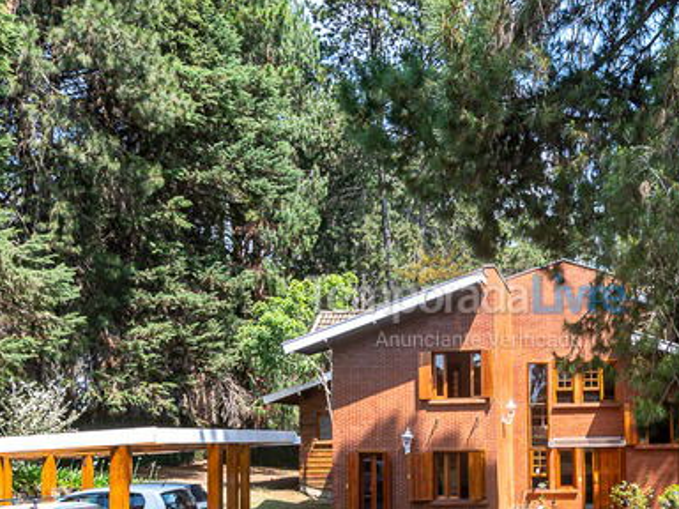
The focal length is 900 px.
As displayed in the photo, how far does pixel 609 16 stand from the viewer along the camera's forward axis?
11.5 metres

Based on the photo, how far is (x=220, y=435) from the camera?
12875 millimetres

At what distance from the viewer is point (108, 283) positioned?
3268 cm

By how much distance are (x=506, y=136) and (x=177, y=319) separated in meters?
23.8

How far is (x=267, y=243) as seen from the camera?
35986mm

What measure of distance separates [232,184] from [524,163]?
24.1 m

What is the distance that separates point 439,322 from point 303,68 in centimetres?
1854

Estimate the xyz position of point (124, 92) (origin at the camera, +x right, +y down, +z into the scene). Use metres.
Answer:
(-6.51, -4.90, 31.44)

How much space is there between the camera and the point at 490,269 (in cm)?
2368

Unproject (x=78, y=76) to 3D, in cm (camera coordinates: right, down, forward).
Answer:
(-832, -563, 3317)

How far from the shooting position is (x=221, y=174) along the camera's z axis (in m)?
33.9

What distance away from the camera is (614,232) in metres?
8.75

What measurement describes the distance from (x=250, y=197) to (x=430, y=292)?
13276 mm

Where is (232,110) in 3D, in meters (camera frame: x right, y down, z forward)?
(-3.37, -4.79, 33.70)

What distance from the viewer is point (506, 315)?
23.2m

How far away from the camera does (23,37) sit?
2677 centimetres
